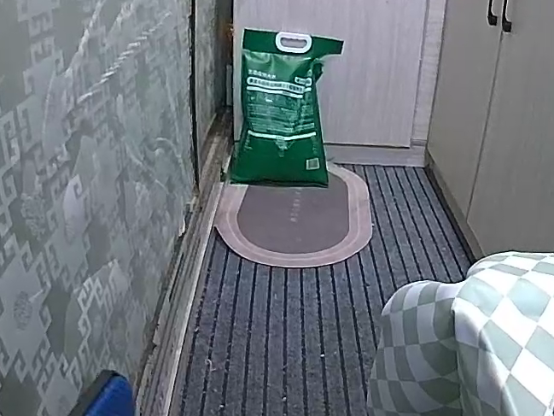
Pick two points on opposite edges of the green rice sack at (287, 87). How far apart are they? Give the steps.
Physical size ~ 40.9 cm
Endpoints: (279, 184), (293, 32)
Size in the image = sqrt((293 - 279)**2 + (184 - 32)**2) = 153 px
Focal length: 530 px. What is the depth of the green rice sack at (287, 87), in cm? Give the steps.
Distance = focal length * physical size / size in the image = 530 * 40.9 / 153 = 141.7 cm
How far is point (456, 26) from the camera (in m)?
1.24
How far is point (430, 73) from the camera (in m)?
1.42
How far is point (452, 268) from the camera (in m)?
1.13
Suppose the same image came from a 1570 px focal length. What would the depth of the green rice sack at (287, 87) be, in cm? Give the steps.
Distance = focal length * physical size / size in the image = 1570 * 40.9 / 153 = 419.7 cm
